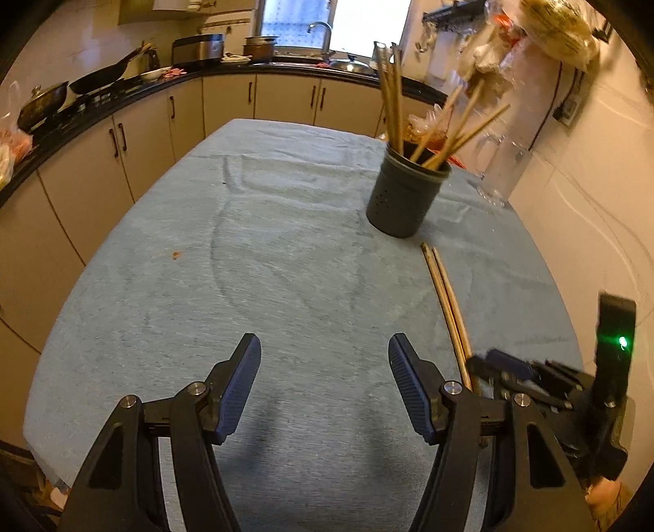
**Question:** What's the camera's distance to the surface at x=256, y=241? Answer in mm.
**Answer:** 256 mm

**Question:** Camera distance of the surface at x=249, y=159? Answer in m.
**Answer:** 0.368 m

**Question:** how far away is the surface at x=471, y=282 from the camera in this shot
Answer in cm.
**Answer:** 27.4 cm

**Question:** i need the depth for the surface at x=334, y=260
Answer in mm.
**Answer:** 258 mm

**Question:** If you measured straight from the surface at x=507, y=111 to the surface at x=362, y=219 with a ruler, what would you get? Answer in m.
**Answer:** 0.826 m

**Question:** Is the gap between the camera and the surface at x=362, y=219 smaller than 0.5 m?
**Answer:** yes

